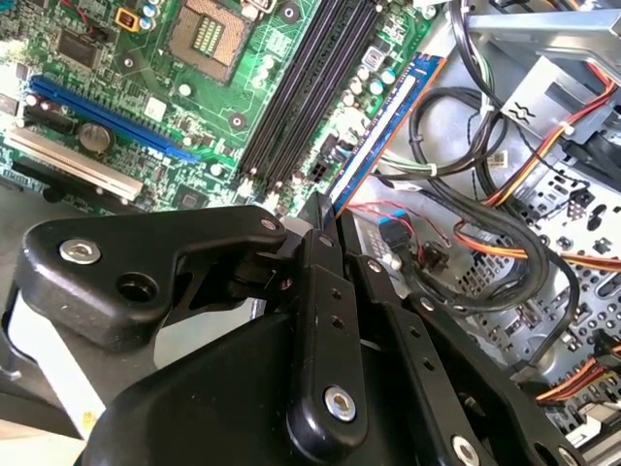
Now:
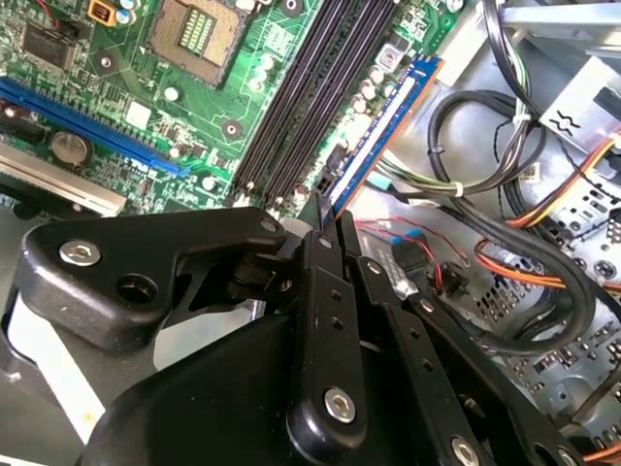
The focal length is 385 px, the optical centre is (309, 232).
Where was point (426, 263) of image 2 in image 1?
[408, 238]
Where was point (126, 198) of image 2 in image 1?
[142, 183]
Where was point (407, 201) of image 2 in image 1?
[391, 185]
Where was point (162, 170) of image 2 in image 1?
[175, 157]
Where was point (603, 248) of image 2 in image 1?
[564, 225]
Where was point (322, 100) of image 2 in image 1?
[316, 95]
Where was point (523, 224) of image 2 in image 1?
[492, 203]
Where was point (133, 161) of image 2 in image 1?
[150, 150]
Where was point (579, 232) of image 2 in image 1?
[545, 212]
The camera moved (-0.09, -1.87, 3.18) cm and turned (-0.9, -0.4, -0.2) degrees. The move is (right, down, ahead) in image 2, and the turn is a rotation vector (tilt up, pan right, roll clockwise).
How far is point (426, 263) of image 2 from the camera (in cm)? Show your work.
In image 1: (408, 238)
Lens distortion: small
With the camera's turn undone = (408, 238) rotated by (0.9, 0.4, 0.2) degrees = (411, 232)
Disparity in y = 232 − 263 = -31 px
Pixels from centre = 232 − 232 = 0 px
Depth = (focal length × move down − pixels from centre × move ahead) / disparity = (385 × (-1.87) − 0 × 3.18) / (-31) = (-719.95 − 0) / (-31) = -719.95 / (-31) = 23.2 cm
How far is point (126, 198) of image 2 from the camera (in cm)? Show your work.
In image 1: (142, 183)
Lens distortion: small
With the camera's turn undone = (142, 183) rotated by (0.9, 0.4, 0.2) degrees = (145, 176)
Disparity in y = 176 − 198 = -22 px
Pixels from centre = 176 − 232 = -56 px
Depth = (focal length × move down − pixels from centre × move ahead) / disparity = (385 × (-1.87) − (-56) × 3.18) / (-22) = (-719.95 − (-178.08)) / (-22) = -541.87 / (-22) = 24.6 cm
